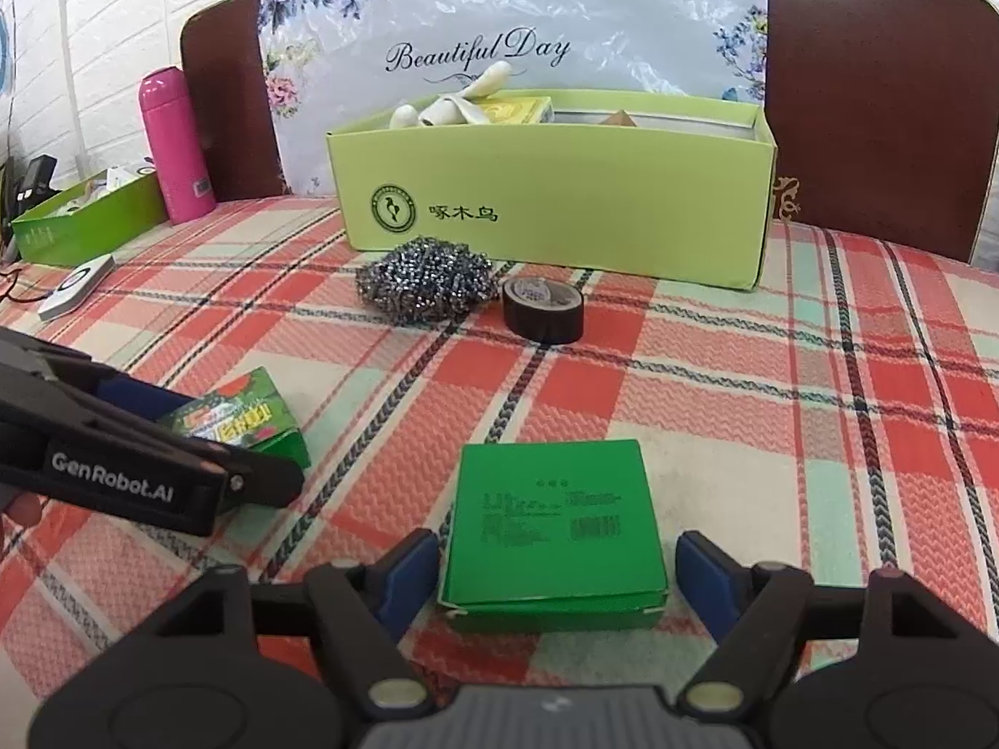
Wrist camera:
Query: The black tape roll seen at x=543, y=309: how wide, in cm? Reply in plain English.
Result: The black tape roll seen at x=543, y=309 has a width of 4.0 cm.
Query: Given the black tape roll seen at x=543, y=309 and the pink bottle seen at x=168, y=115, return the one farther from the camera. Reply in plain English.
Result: Of the black tape roll seen at x=543, y=309 and the pink bottle seen at x=168, y=115, the one sitting further away is the pink bottle.
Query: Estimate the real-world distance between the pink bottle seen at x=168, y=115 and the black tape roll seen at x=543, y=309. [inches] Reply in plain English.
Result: Going straight from the pink bottle seen at x=168, y=115 to the black tape roll seen at x=543, y=309 covers 21.5 in.
